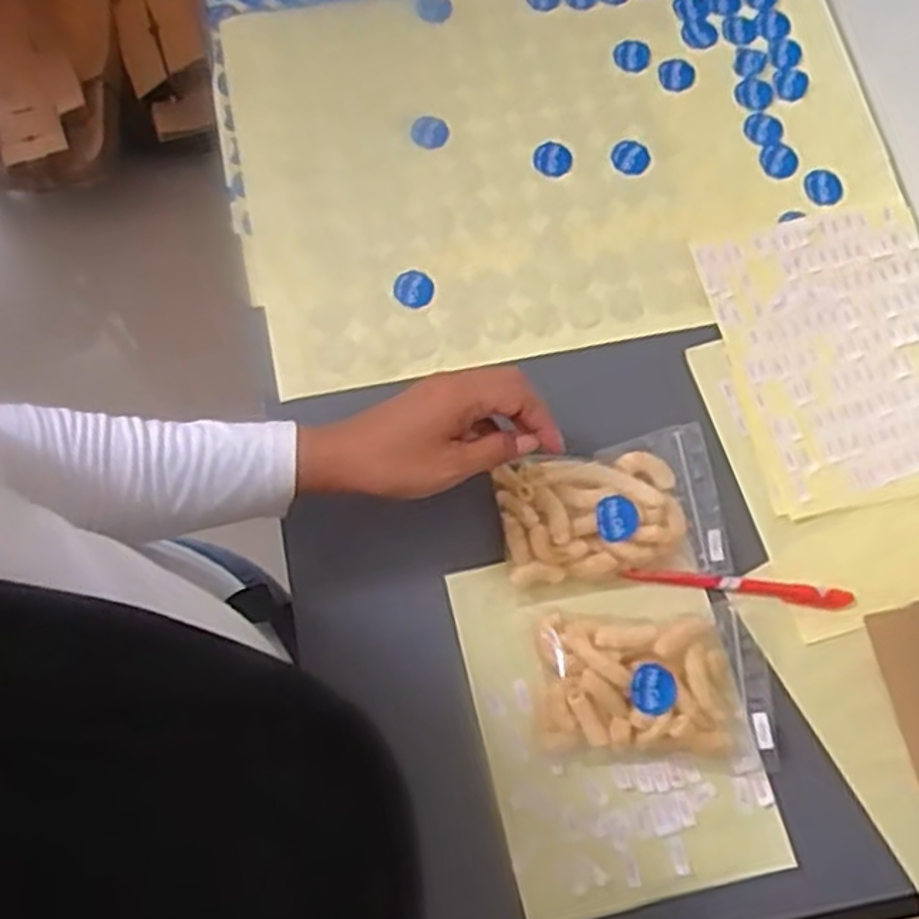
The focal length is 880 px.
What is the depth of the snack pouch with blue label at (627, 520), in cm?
56.0
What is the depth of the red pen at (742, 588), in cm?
56.3
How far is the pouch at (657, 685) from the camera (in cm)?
53.3
